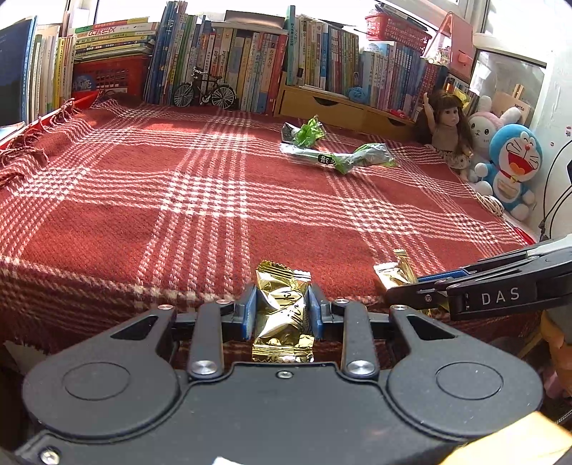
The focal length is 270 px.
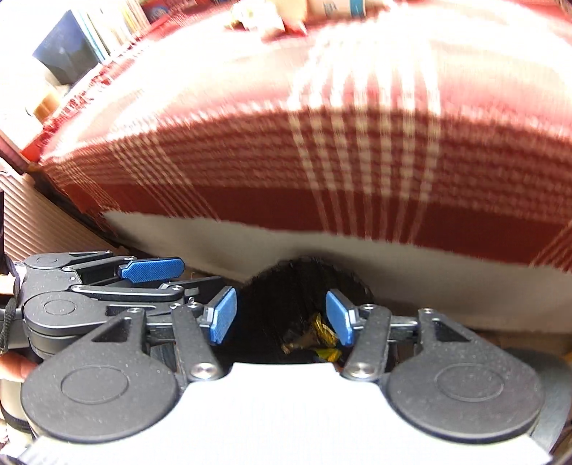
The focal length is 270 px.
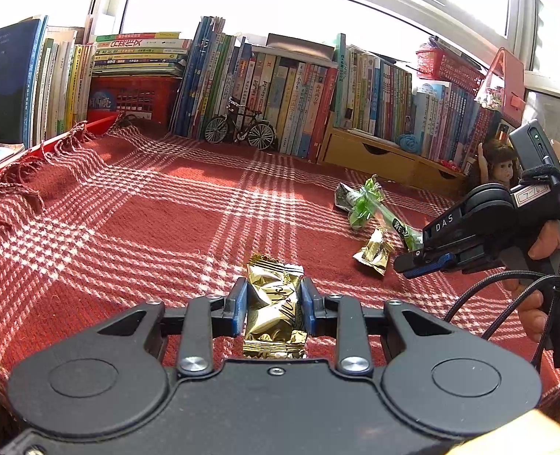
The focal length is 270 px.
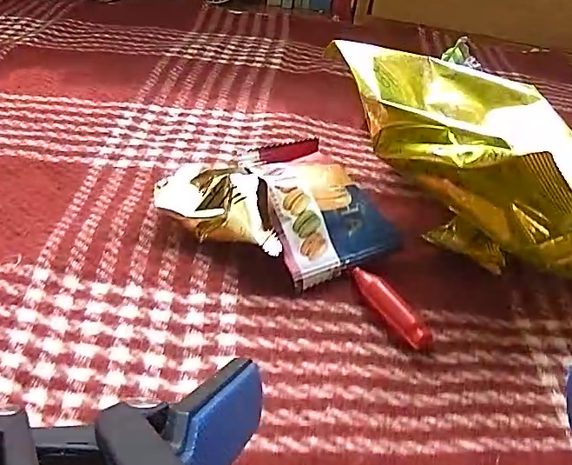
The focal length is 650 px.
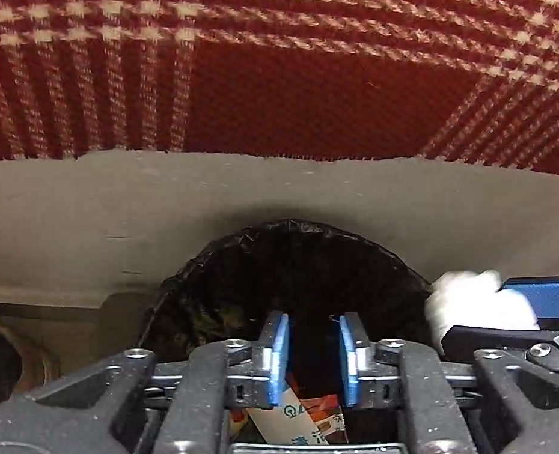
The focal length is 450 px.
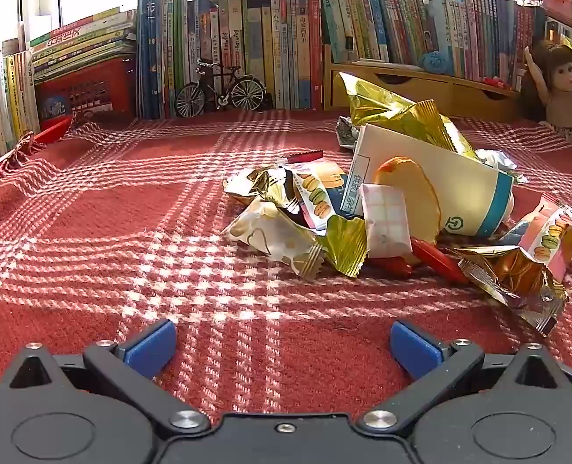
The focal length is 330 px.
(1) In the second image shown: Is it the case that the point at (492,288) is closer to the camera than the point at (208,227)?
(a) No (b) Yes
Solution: b
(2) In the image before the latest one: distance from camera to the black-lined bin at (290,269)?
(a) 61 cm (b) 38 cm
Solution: b
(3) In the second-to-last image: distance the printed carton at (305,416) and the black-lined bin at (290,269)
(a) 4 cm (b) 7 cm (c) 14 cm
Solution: c
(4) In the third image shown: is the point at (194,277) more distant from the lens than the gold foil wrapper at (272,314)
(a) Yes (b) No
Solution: a
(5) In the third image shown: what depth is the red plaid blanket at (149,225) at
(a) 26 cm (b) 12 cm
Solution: a
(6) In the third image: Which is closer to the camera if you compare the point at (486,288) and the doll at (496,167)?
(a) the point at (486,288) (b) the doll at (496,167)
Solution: a
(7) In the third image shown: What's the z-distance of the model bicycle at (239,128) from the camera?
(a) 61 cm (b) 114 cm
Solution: a
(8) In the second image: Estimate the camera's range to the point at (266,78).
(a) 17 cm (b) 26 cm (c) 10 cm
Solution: a
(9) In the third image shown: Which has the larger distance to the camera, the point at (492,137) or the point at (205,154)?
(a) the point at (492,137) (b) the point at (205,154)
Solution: a
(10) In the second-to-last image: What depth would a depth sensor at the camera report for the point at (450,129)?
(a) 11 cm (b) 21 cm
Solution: b
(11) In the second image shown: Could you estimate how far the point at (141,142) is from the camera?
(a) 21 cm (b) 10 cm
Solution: a
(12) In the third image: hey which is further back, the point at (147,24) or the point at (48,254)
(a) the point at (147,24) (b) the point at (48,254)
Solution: a
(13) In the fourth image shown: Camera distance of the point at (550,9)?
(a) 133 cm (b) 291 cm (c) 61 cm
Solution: c
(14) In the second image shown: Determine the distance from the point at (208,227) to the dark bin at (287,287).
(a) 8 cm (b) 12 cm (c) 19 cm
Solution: c
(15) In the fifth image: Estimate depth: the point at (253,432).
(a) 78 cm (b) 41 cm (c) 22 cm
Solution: b
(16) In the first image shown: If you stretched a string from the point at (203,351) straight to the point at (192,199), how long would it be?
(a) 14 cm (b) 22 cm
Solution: b
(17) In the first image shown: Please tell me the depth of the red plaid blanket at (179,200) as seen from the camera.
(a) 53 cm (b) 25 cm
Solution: b
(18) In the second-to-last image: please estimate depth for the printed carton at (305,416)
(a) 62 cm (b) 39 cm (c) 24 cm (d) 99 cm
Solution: b
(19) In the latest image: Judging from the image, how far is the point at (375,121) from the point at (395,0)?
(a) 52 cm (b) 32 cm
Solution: a
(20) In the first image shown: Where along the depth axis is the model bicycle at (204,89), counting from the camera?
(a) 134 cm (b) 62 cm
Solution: b
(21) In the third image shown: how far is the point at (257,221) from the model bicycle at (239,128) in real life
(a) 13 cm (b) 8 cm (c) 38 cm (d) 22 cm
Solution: c
